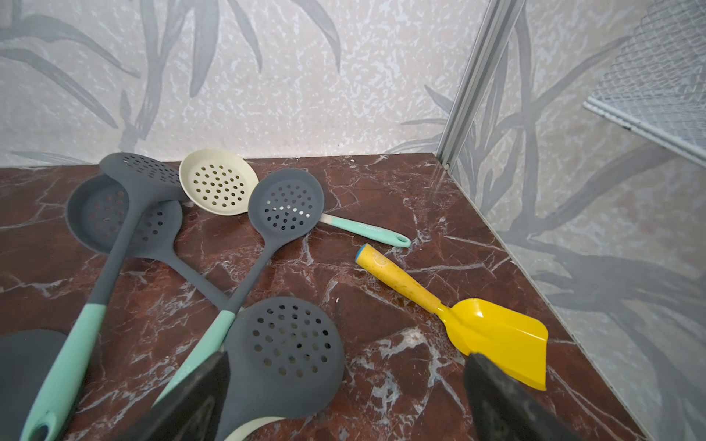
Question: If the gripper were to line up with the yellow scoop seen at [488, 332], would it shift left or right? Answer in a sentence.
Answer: In the photo, the yellow scoop seen at [488, 332] is found to the right of the gripper.

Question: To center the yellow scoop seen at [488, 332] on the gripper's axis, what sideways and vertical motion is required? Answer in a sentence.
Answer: The alignment correction needed for the yellow scoop seen at [488, 332] in the gripper's own frame is 14.3 cm to the right and 11.6 cm down.

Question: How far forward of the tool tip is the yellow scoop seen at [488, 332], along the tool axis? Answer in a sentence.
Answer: Along the gripper's pointing direction, the yellow scoop seen at [488, 332] lies ahead of the fingertips by 11.6 cm.

